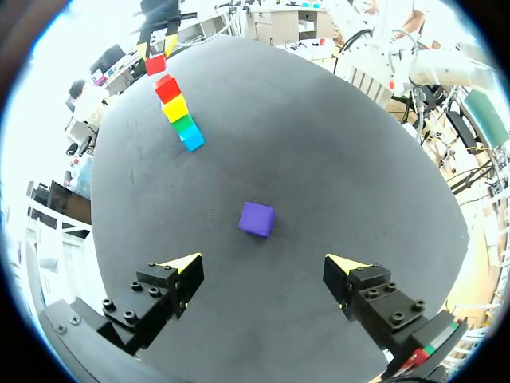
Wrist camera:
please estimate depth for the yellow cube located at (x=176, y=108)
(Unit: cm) 18.5 cm or so.
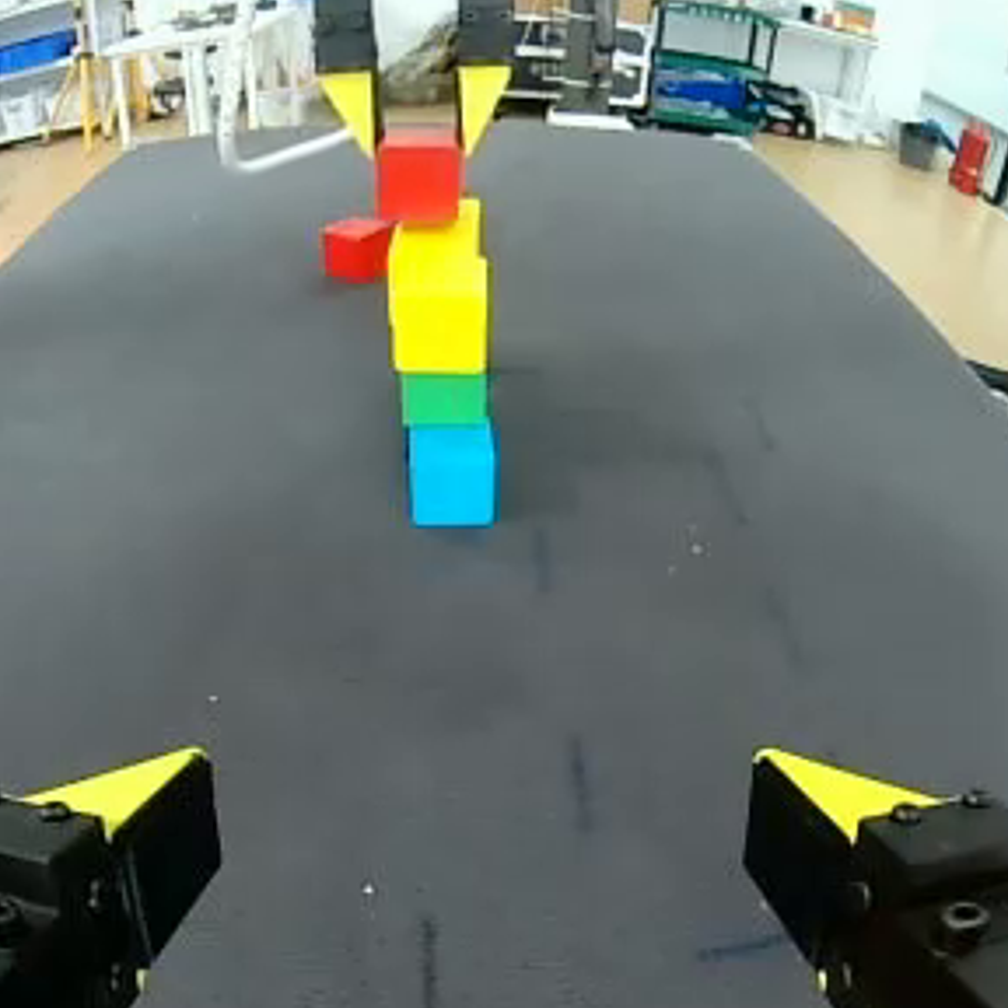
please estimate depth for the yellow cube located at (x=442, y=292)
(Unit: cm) 22.9 cm or so.
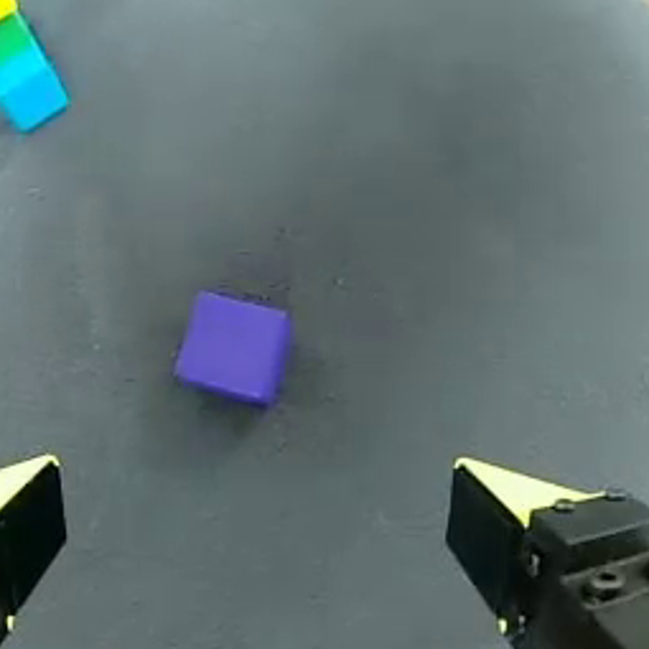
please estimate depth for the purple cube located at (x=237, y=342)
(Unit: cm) 17.3 cm or so.
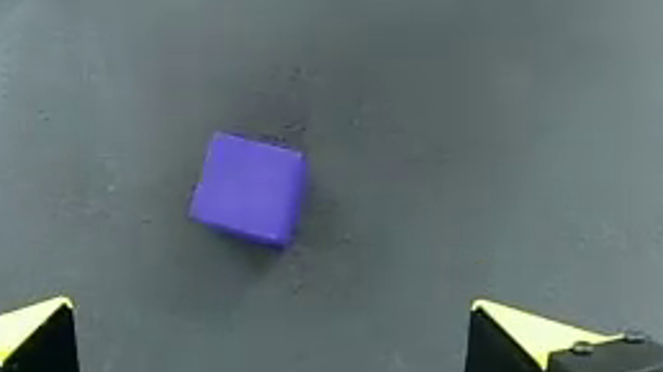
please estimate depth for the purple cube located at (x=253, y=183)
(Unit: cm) 17.3 cm or so.
